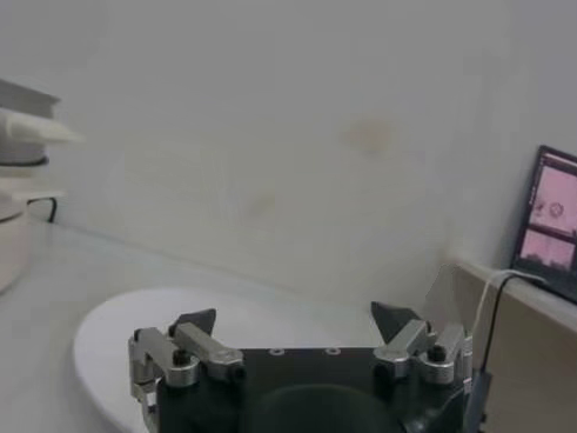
Kindly provide the distance between pixel (80, 82) and pixel (351, 184). I need it in meters. Return JSON.

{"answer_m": 0.517}

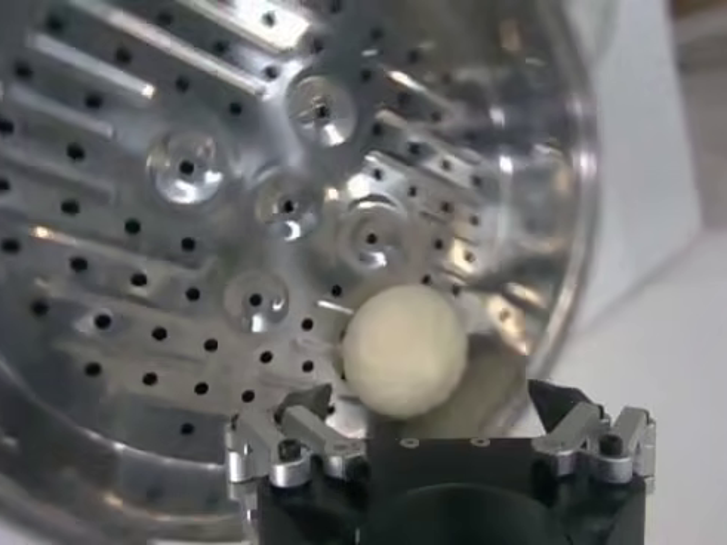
Kindly provide the distance between pixel (82, 65) and pixel (142, 234). I need it in meters. Return JSON.

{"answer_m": 0.074}

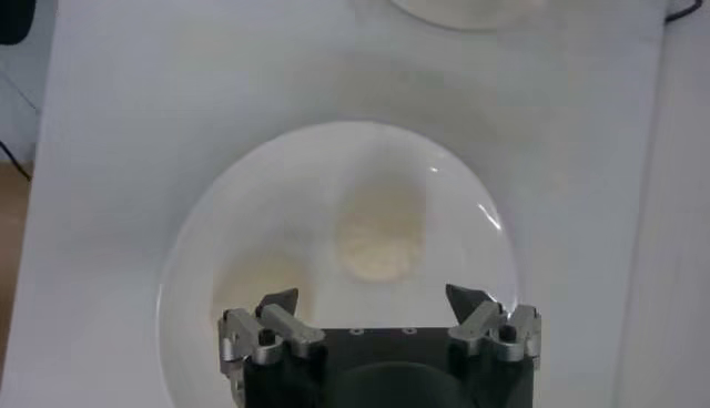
Kindly provide the distance between pixel (411, 330) and pixel (131, 337). I need it in meters. Return JSON.

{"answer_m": 0.235}

